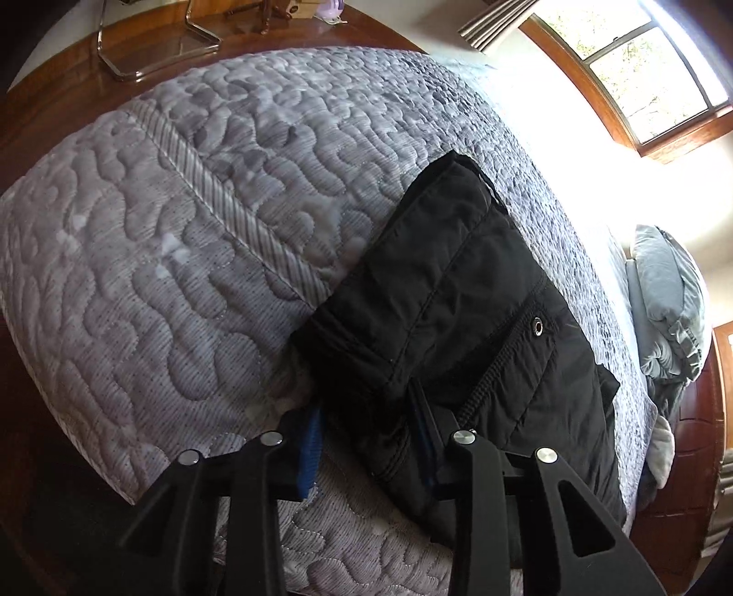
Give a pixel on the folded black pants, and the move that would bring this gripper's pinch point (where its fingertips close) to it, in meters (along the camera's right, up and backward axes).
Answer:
(458, 298), offset (0.042, 0.041, 0.007)

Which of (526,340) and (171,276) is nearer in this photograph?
(171,276)

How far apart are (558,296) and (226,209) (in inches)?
8.42

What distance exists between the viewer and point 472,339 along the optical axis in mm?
123

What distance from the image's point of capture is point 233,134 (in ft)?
0.428

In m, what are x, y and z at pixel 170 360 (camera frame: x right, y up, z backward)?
(-0.082, -0.020, -0.096)

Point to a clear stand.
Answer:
[133, 75]

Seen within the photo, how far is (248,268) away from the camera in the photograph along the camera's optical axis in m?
0.124

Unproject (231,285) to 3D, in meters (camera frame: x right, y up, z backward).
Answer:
(-0.061, 0.012, -0.118)

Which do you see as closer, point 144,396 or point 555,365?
point 144,396

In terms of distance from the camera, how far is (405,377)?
10.5 centimetres

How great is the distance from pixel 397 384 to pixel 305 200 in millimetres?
108

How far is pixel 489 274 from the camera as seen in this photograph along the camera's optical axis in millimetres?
130

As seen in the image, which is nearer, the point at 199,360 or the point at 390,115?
the point at 199,360

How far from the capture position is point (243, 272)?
12.2cm

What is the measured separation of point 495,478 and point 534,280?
0.422 ft

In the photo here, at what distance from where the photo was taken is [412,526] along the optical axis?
0.125 m

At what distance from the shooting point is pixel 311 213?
14.4 centimetres

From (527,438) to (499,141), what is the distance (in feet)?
1.496

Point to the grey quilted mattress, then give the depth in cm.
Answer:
(183, 275), 10.7 cm
